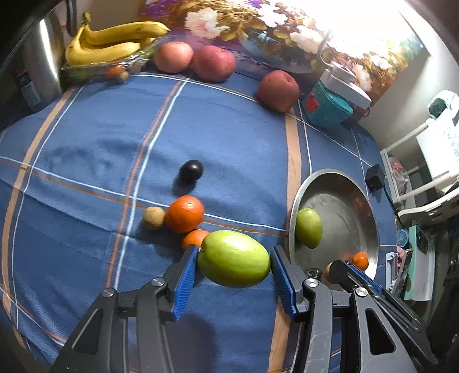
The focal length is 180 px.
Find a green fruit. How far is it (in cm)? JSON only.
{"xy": [234, 258], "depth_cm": 9.5}
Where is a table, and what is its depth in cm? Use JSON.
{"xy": [86, 143], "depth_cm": 16.5}
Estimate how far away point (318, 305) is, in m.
0.057
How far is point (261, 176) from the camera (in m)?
0.226
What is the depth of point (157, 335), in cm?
4.3
